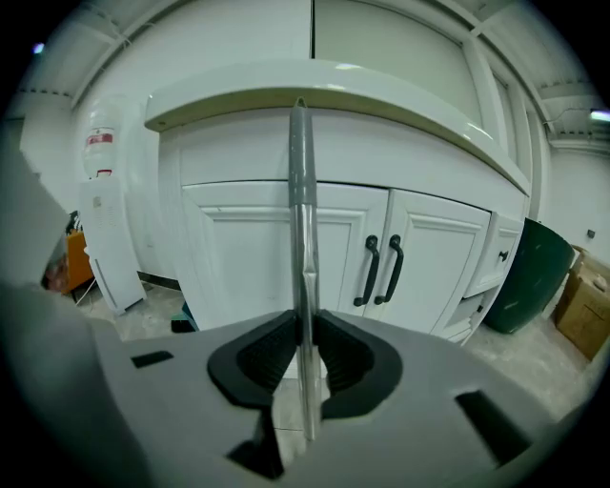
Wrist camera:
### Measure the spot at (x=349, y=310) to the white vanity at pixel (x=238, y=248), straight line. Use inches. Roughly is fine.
8

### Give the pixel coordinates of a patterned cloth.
No patterned cloth visible.

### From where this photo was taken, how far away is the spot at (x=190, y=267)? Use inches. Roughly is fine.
8

